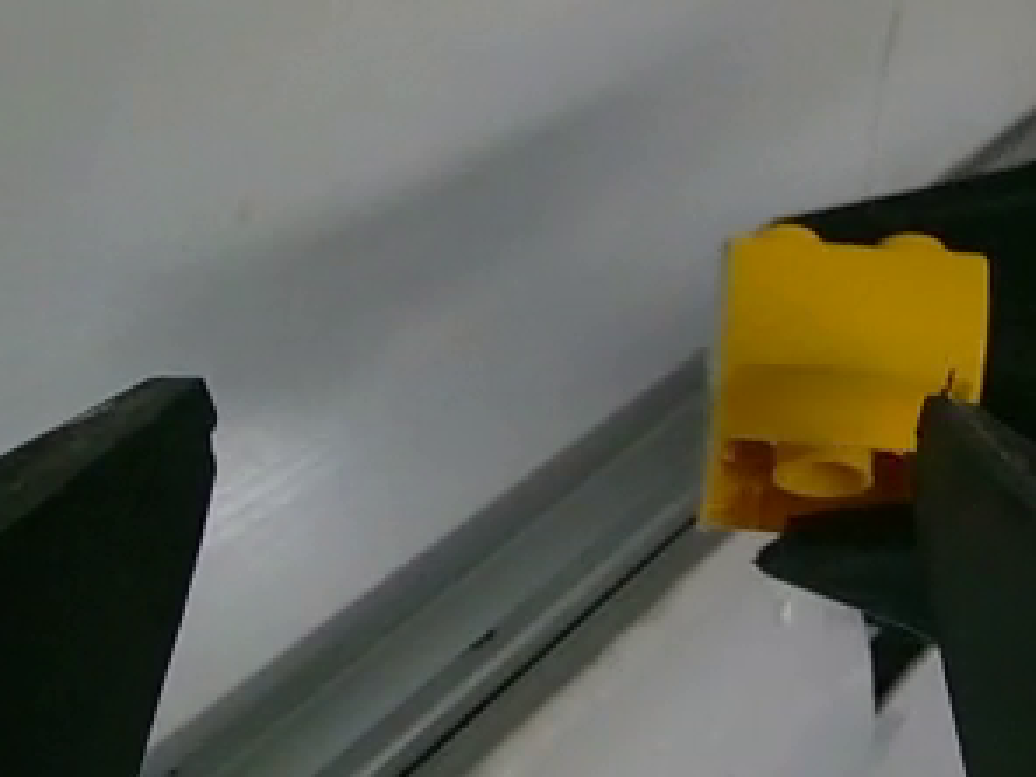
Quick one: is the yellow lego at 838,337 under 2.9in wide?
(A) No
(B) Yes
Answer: B
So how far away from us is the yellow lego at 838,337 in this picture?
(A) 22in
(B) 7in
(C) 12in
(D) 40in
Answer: B
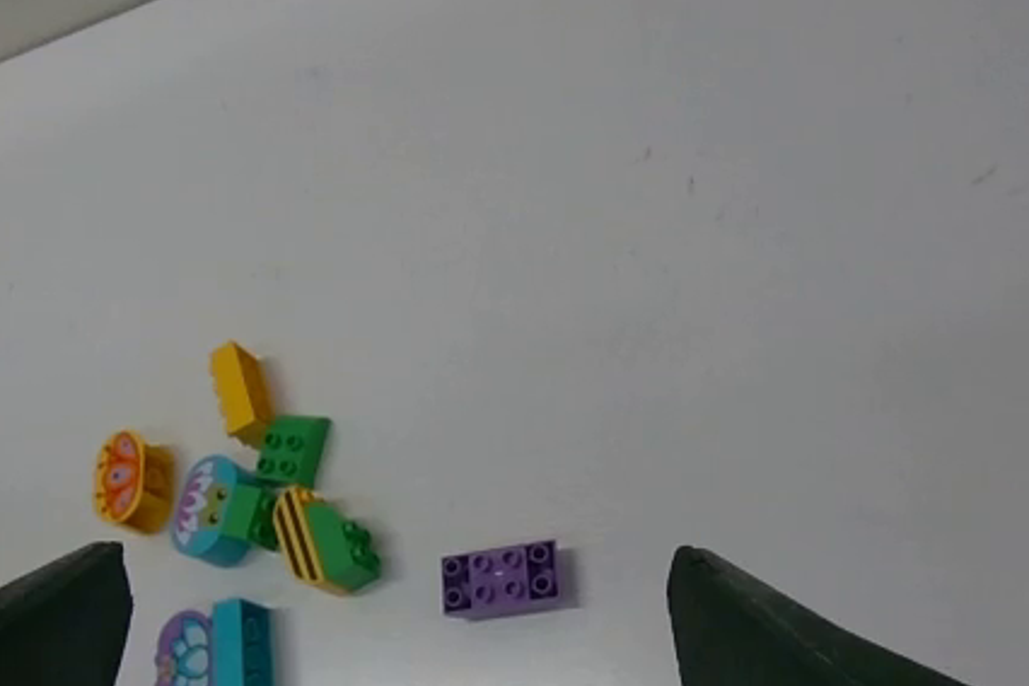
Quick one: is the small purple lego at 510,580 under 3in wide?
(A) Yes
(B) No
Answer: A
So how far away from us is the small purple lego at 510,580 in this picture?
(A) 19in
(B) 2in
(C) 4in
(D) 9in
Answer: A
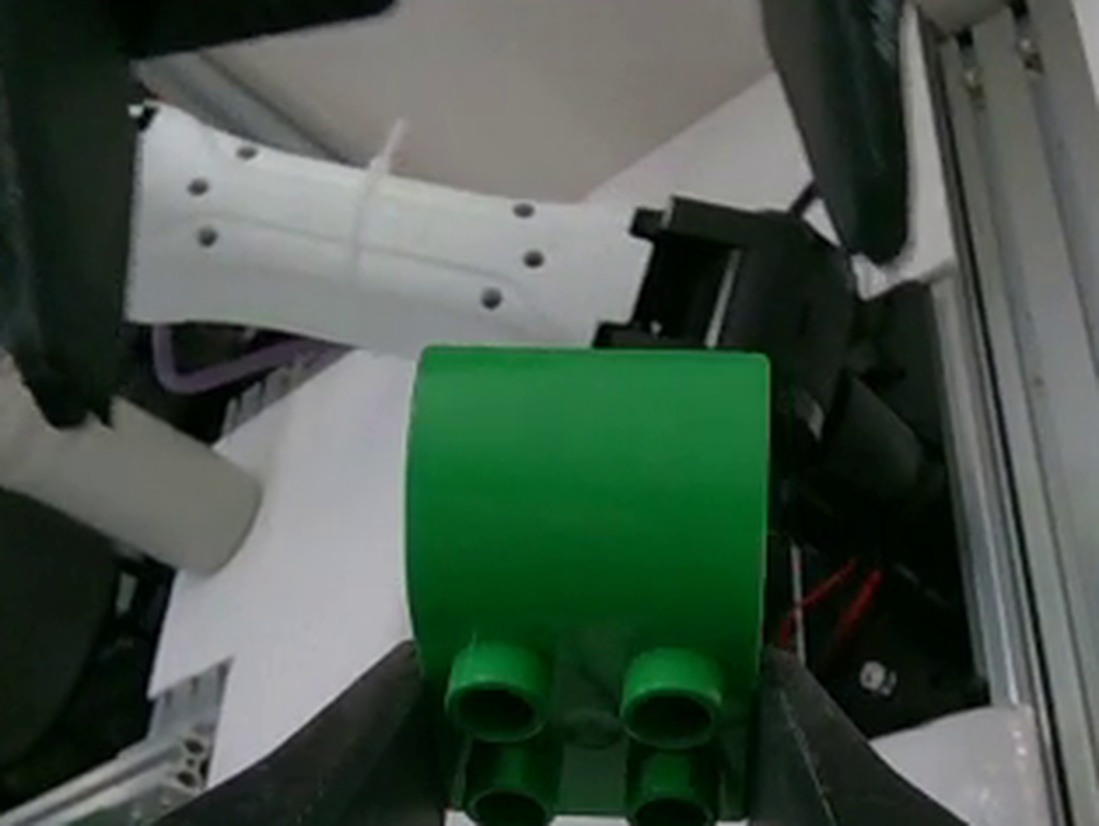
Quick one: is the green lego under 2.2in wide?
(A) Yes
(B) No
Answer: A
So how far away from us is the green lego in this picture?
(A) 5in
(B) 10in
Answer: A
